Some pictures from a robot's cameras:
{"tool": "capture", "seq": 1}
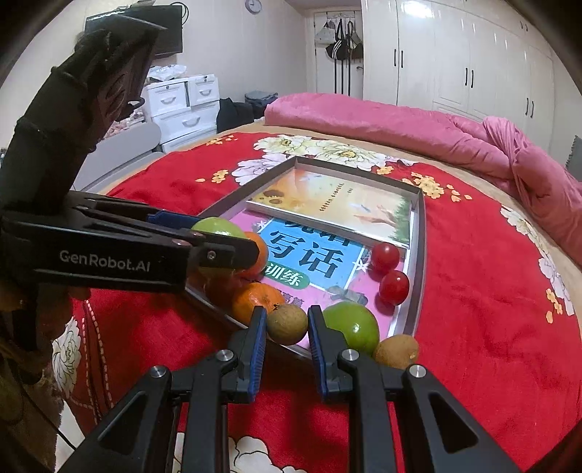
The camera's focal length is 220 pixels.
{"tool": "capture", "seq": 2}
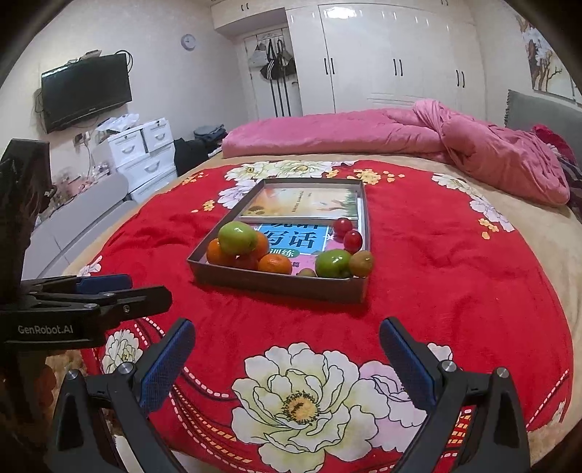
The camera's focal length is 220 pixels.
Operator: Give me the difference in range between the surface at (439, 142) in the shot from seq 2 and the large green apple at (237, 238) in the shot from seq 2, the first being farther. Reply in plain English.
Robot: 36.1 cm, approximately.
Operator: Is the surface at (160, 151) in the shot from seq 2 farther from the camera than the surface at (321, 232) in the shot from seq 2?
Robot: Yep.
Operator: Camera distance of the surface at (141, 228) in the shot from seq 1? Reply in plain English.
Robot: Its depth is about 7.9 cm.
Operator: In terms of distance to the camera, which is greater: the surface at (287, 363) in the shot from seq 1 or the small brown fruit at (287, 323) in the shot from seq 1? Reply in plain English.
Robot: The surface at (287, 363) in the shot from seq 1 lies farther out.
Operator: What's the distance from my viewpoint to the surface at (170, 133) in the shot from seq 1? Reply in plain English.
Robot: Maybe 111.5 cm.
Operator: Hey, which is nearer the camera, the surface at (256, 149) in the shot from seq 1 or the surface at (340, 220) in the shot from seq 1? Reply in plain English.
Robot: Should be the surface at (340, 220) in the shot from seq 1.
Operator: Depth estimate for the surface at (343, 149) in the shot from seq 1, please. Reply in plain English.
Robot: 46.6 cm.
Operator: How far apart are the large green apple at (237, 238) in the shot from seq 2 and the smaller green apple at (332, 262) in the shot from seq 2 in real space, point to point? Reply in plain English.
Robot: I get 11.1 cm.
